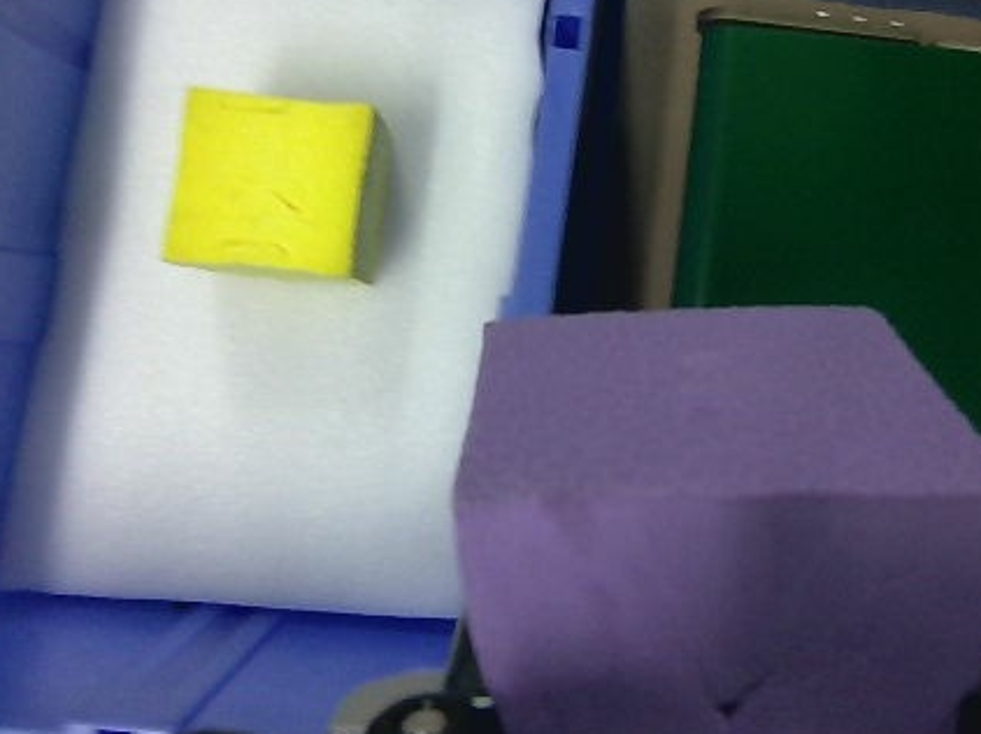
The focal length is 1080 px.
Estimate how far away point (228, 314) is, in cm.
39.6
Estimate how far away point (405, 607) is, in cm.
38.8
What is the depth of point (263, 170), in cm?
34.3
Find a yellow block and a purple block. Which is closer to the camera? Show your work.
Yellow block: pixel (277, 191), depth ≈ 34.2 cm
Purple block: pixel (742, 537), depth ≈ 10.8 cm
Depths: 10.8 < 34.2
Answer: purple block
